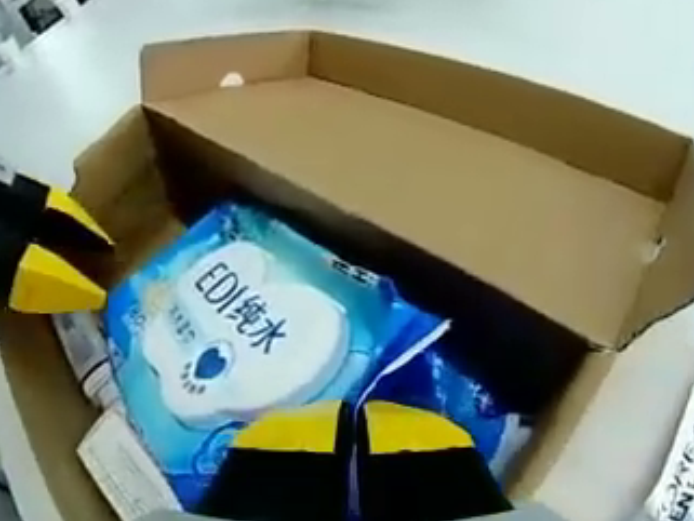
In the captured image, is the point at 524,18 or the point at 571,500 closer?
the point at 571,500

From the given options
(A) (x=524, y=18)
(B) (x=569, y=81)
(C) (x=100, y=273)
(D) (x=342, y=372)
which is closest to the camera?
(D) (x=342, y=372)

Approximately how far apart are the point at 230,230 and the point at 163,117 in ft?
0.326

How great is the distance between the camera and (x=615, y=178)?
0.219 m

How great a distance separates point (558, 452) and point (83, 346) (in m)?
0.247

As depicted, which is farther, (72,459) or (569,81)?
(569,81)

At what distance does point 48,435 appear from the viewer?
0.154m

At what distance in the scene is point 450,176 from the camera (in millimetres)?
201

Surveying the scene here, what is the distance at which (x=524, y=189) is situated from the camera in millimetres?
198

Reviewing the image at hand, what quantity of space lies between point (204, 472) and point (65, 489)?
6.0 centimetres

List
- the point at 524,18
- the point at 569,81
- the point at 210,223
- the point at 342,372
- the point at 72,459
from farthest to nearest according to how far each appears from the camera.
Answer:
the point at 524,18, the point at 569,81, the point at 210,223, the point at 72,459, the point at 342,372

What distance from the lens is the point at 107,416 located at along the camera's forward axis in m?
0.168

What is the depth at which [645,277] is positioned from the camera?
0.450 feet

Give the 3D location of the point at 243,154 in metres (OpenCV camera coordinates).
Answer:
(-0.047, -0.047, 0.199)

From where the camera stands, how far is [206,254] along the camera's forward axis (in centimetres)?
20.6

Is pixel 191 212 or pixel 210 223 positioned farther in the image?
pixel 191 212

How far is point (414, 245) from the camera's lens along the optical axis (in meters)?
0.147

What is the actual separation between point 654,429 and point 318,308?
158 millimetres

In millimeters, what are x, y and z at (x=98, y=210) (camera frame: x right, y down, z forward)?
(-167, -29, 273)

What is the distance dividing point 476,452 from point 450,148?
18.4 cm

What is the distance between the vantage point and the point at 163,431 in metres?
0.156

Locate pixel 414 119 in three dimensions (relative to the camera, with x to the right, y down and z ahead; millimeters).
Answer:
(42, -88, 275)

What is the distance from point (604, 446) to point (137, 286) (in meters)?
0.231
